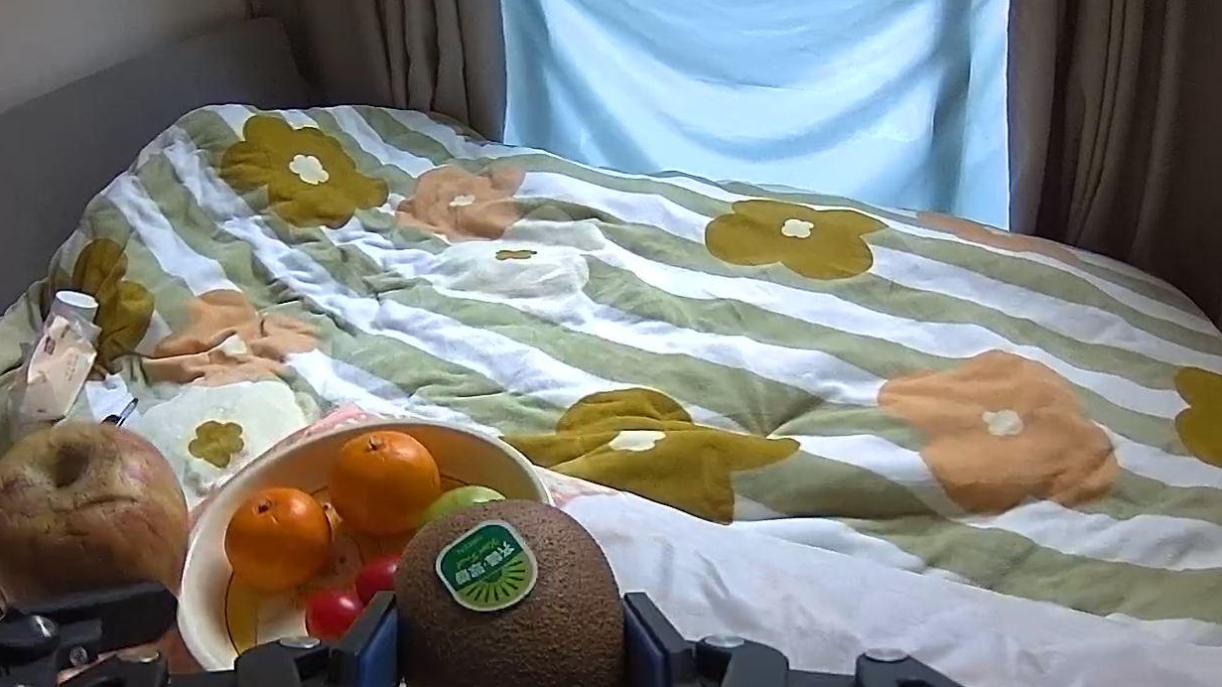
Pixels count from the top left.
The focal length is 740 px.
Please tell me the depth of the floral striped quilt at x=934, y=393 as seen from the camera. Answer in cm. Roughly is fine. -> It's about 73 cm away.
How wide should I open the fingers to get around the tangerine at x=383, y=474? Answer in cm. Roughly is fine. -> 6 cm, roughly.
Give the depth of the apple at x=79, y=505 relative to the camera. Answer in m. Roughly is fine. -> Roughly 0.18 m from the viewpoint.
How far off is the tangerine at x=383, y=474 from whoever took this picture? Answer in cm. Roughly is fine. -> Roughly 38 cm from the viewpoint.
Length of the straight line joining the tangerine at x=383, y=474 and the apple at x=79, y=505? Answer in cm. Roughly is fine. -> Roughly 21 cm in a straight line.
